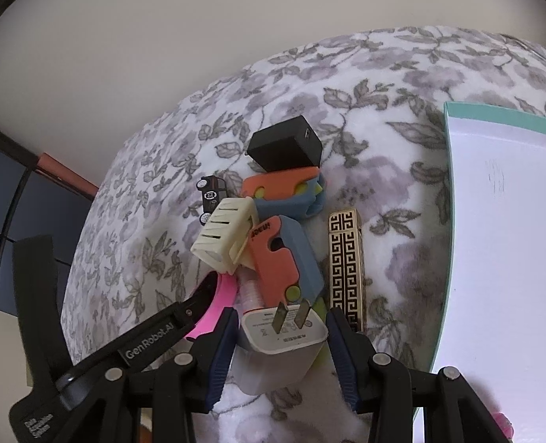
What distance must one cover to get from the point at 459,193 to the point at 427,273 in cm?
6.1

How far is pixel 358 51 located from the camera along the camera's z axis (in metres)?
0.252

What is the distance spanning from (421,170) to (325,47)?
0.883ft

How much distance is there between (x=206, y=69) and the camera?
17.33 inches

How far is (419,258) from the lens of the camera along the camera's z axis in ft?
0.428

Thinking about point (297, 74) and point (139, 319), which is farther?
point (297, 74)

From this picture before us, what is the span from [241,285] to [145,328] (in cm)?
8.8

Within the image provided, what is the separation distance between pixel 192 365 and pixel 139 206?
14.53 inches

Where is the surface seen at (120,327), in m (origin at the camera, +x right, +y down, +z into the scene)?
(-0.218, 0.142, 0.269)

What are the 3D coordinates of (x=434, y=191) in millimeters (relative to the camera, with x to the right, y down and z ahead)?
(111, -24, 141)

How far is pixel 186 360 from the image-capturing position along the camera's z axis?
0.229ft

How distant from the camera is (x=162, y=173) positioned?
372 millimetres

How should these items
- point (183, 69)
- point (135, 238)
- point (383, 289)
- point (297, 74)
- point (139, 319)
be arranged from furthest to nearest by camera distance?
point (183, 69) → point (135, 238) → point (297, 74) → point (139, 319) → point (383, 289)

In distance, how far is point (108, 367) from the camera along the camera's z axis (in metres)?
0.072

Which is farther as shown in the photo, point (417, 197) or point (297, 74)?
point (297, 74)

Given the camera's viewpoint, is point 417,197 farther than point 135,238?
No

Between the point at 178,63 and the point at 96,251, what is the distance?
0.455 meters

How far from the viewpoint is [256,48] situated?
1.213 feet

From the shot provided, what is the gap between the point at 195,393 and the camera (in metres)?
0.059

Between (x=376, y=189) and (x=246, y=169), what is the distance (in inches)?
5.36

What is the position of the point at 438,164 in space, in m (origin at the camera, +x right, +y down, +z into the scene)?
(0.121, -0.046, 0.146)

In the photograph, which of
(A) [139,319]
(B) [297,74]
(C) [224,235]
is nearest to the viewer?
(C) [224,235]

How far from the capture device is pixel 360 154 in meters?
0.186
